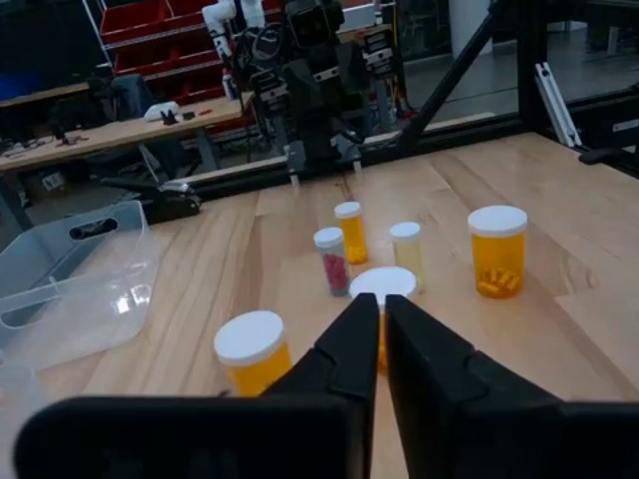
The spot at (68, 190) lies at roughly 415 cm from the camera.
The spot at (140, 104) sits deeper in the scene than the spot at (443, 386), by 319 cm.
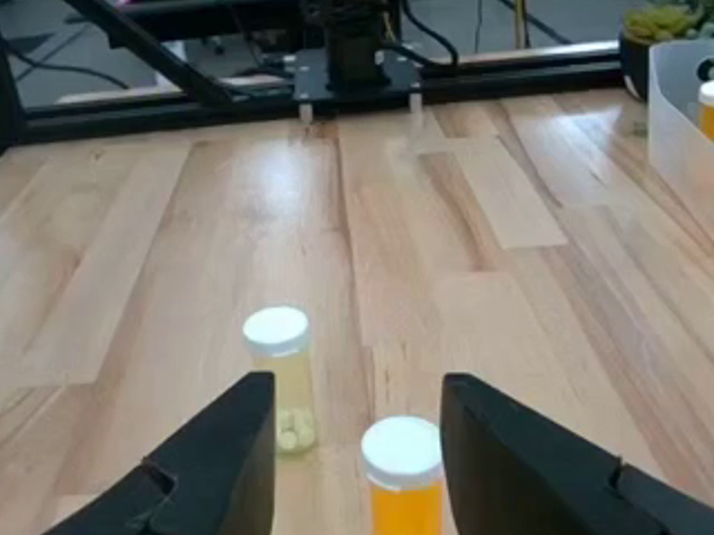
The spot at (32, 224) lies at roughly 53 cm from the camera.
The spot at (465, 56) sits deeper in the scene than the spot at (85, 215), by 26 cm.
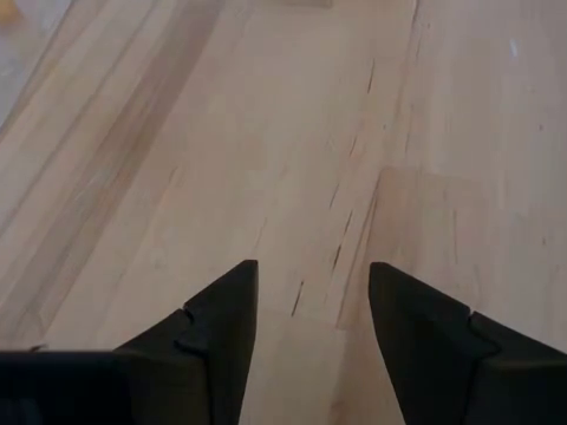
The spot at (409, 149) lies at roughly 17 cm from the camera.
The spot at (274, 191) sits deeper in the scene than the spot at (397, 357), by 8 cm.
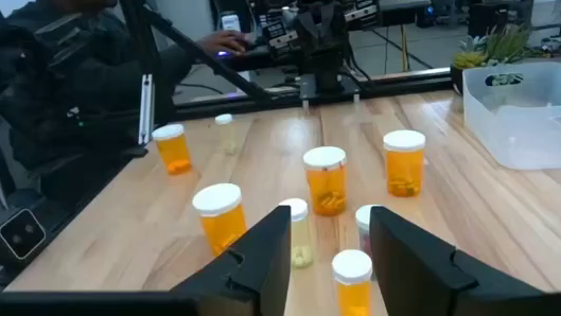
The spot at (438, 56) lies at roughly 338 cm from the camera.
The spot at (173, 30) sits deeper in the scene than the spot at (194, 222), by 27 cm.
